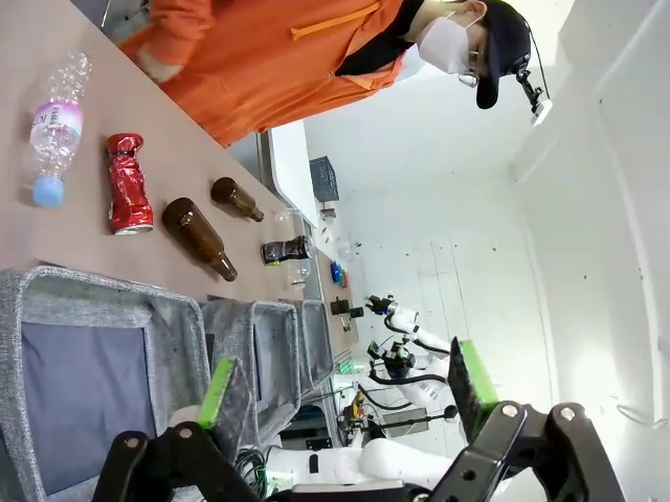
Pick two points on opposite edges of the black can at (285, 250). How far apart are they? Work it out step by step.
Real size ≈ 13.3 cm
Edge pixels: (260, 254), (311, 246)
Apparent size = sqrt((311 - 260)^2 + (254 - 246)^2) = 52 px
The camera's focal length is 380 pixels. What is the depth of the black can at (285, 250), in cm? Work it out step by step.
Distance from the camera = focal length * real size / apparent size = 380 * 13.3 / 52 = 97.2 cm
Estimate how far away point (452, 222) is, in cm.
371.1
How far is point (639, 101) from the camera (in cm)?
141.1
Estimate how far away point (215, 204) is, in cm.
72.0
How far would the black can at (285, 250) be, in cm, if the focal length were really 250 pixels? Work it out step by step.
Distance from the camera = focal length * real size / apparent size = 250 * 13.3 / 52 = 63.9 cm
